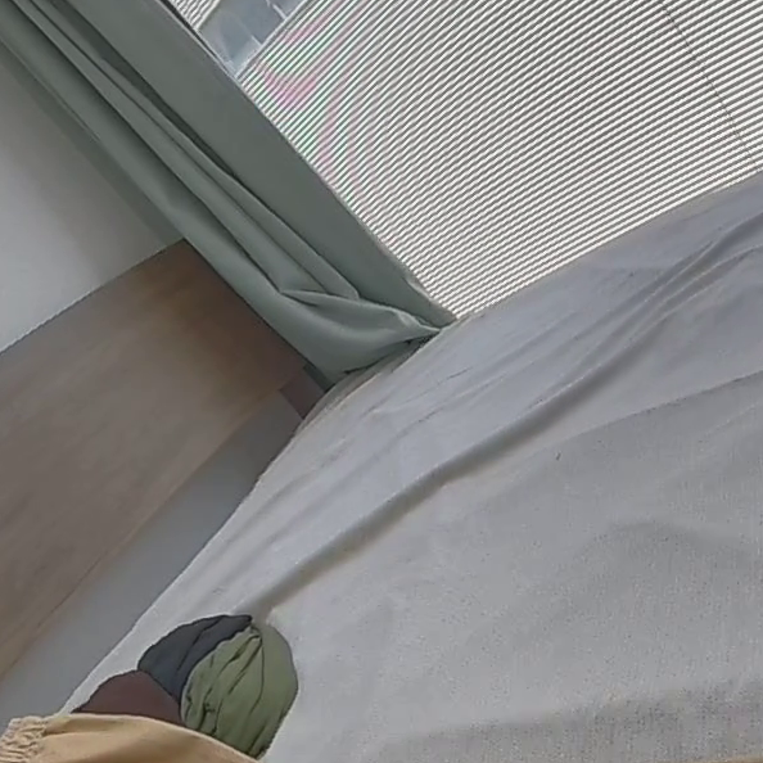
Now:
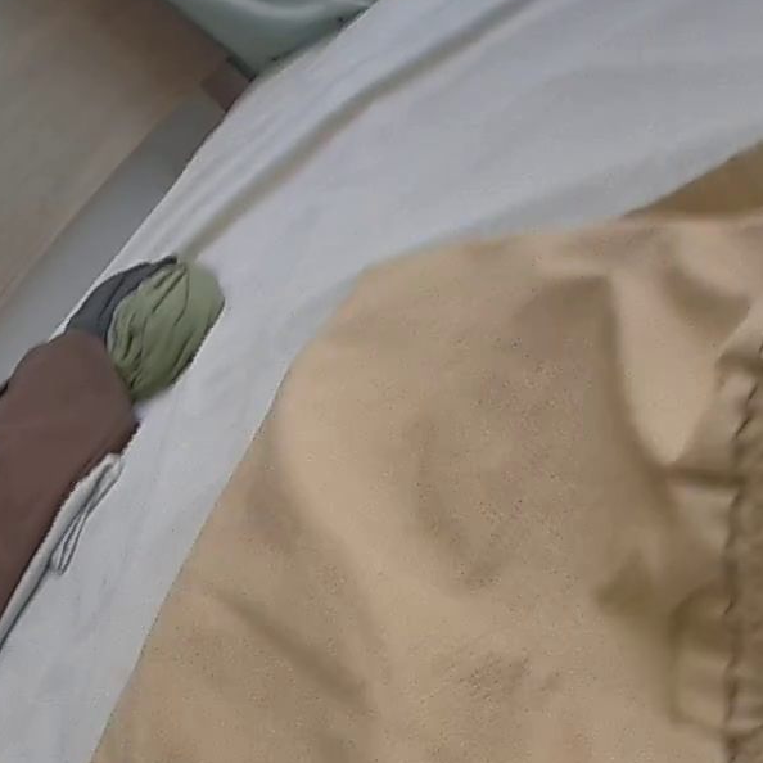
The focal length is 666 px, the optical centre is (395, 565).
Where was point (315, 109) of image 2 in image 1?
[387, 461]
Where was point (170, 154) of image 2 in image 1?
[248, 454]
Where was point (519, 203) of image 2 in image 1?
[592, 702]
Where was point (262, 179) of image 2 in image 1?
[337, 545]
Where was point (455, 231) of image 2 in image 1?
[529, 715]
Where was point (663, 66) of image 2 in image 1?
[730, 542]
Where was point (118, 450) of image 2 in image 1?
out of view
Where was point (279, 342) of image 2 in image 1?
out of view
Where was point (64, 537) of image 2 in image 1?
out of view
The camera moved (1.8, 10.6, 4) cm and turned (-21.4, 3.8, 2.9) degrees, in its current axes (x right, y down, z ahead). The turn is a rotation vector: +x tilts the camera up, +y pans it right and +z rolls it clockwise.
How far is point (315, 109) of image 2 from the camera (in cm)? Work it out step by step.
Match in image 1: (387, 461)
Lens distortion: too large to triangulate
Depth ~ 66.4 cm
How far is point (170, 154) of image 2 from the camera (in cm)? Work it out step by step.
Match in image 1: (248, 454)
Lens distortion: too large to triangulate
Depth ~ 107.6 cm
